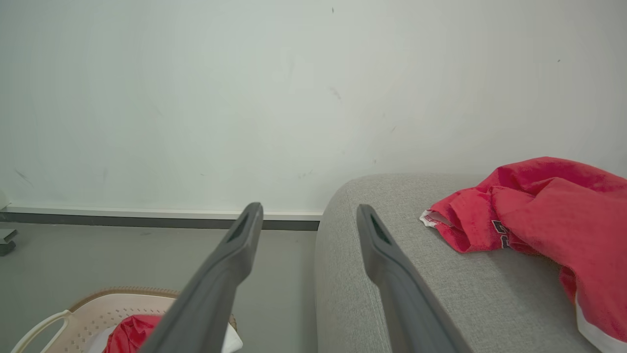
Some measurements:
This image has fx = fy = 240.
Q: hey which is further back, the surface at column 292, row 122 or the surface at column 560, row 316
A: The surface at column 292, row 122.
Q: Could you work out the distance between the surface at column 459, row 310 and the surface at column 297, row 319?
A: Around 428 millimetres.
Q: The surface at column 538, row 73 is how far from the camera?
A: Around 550 millimetres.
Q: Estimate how far from the lens the surface at column 459, row 310 is.
A: Around 205 millimetres.
Q: What's the camera depth reading for the surface at column 297, row 319?
A: Around 552 millimetres.
Q: How far back from the lens is the surface at column 385, row 42?
A: Around 519 millimetres.
Q: depth from camera for the surface at column 345, row 126
A: Around 622 millimetres.
Q: Tell me how far it is between the surface at column 345, row 126 and the surface at column 538, row 73.
A: Around 487 millimetres.
